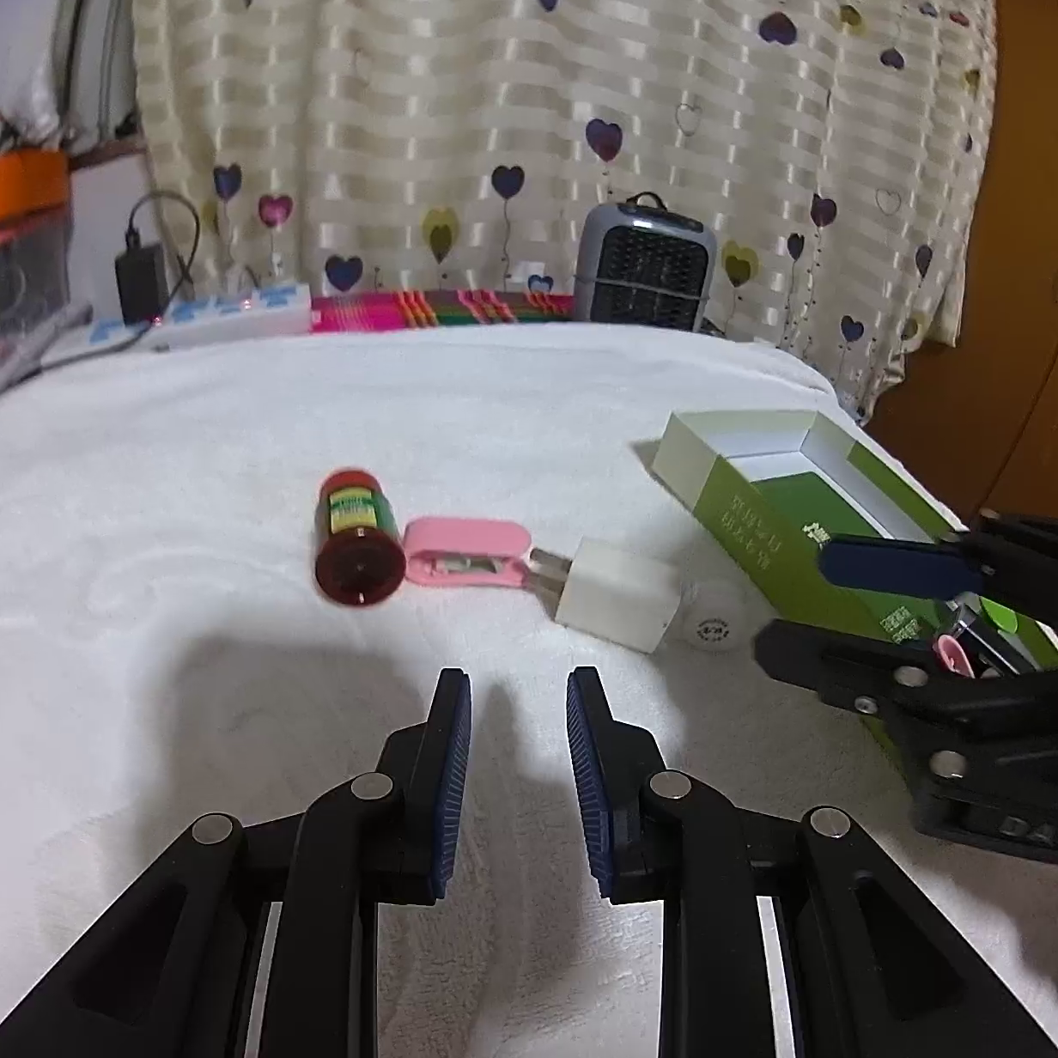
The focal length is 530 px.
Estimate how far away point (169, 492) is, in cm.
20.7
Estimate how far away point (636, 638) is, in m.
0.184
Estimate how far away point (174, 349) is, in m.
0.336
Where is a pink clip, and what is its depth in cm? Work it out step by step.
Pixel: (446, 550)
Edges: (464, 584), (467, 518)
Apparent size = sqrt((467 - 464)**2 + (584 - 518)**2) = 66 px
Actual size ~ 2.5 cm
Distance = focal length * actual size / apparent size = 530 * 2.5 / 66 = 20.1 cm
